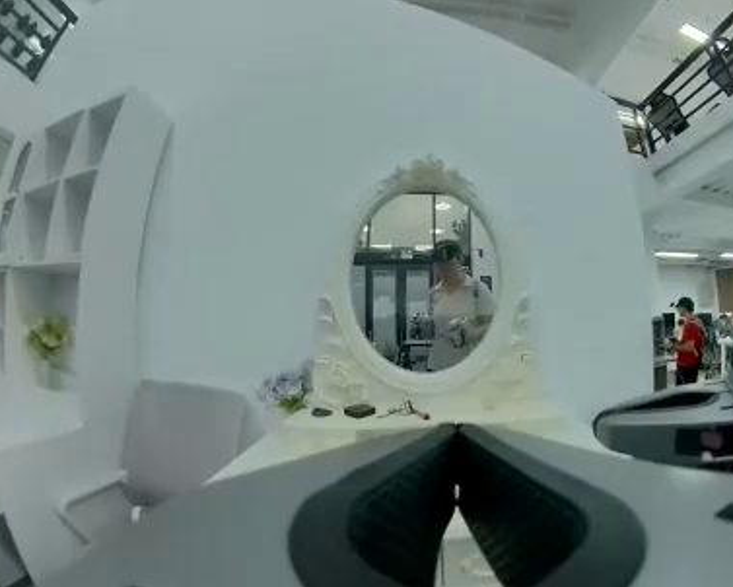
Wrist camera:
- what's the real distance the point at <393, 168> to the point at <411, 370>
- ~62.6cm
- Estimate the camera's range to the point at <453, 230>.
- ~85.5cm
- Looking at this photo, what's the depth of the point at <411, 370>?
- ~83.9cm
- Pick the farther one: the point at <393, 168> or the point at <541, 22>.
- The point at <541, 22>
- How far do you reckon the point at <541, 22> is from the point at <453, 230>?
- ~479.5cm
